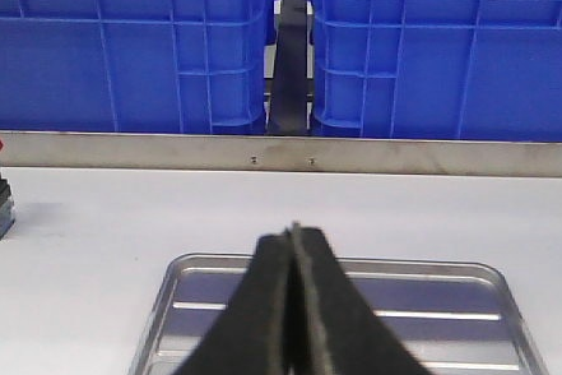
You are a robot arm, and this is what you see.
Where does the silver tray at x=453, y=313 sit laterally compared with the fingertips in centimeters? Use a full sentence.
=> Centering the tool tip on the silver tray calls for a sideways translation of 10.8cm right.
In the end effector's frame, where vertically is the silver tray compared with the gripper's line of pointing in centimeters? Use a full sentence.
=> In the eye-in-hand camera, the up/down gap between the gripper's aim and the silver tray is 20.2cm down.
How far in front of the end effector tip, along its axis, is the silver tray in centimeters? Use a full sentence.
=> For the fingertips to be even with the silver tray, the arm must advance 24.4cm.
